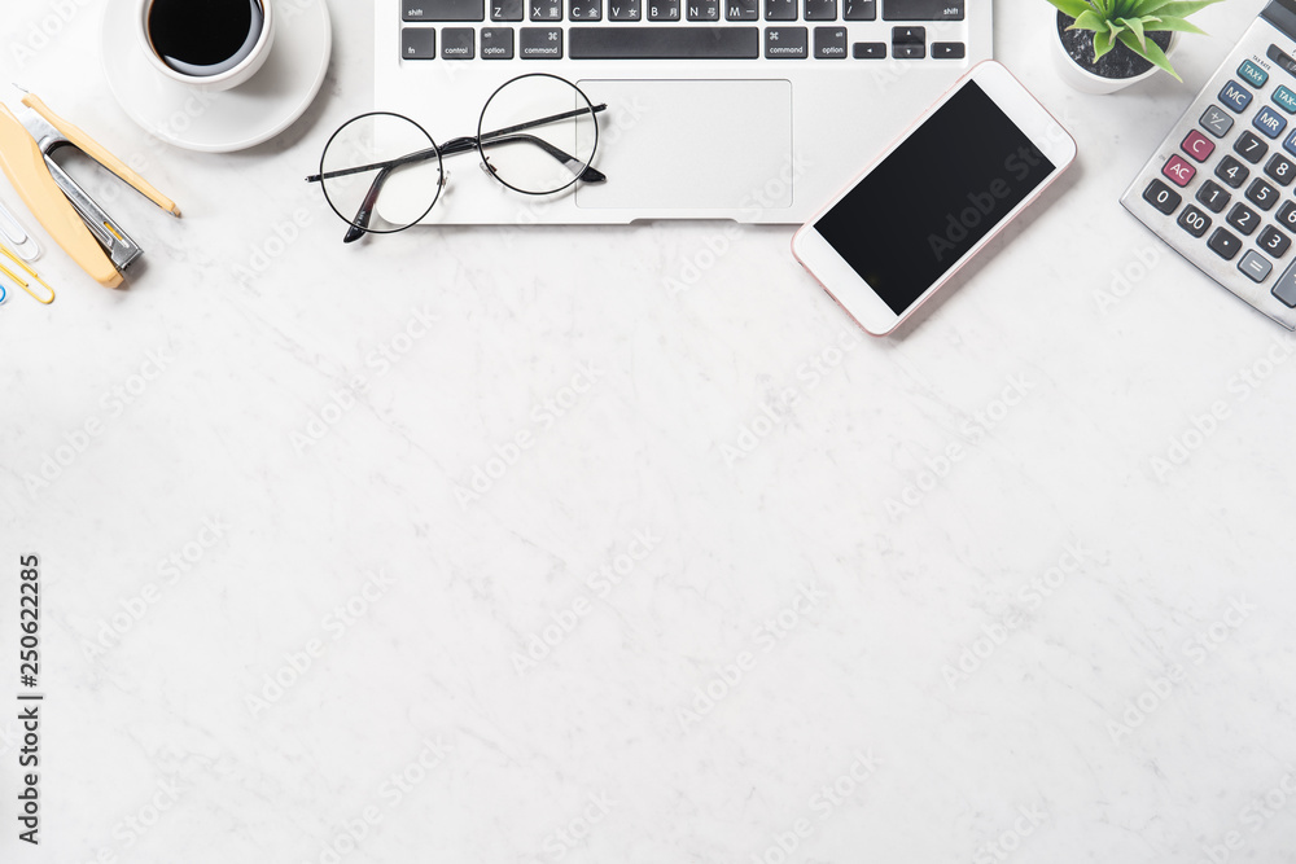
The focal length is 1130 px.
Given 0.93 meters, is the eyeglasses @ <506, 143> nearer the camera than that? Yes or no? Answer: yes
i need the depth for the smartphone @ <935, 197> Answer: 0.541 meters.
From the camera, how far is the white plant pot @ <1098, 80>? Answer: Roughly 0.537 meters.
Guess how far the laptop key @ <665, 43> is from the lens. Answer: 0.538 meters, roughly.
